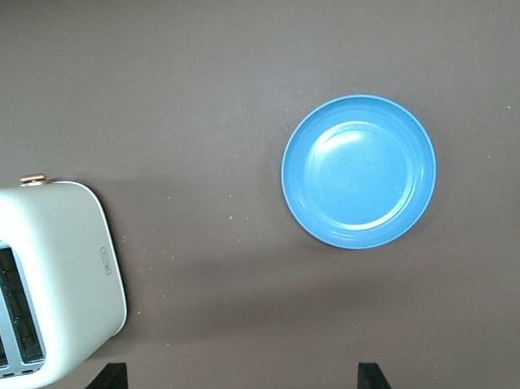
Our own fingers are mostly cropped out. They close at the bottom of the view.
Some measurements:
whats the distance to the toaster at (34, 292) from the gripper fingers
Answer in cm.
Roughly 33.3 cm

Current distance from fingertips to the blue plate at (358, 168) in cm?
Roughly 40.1 cm

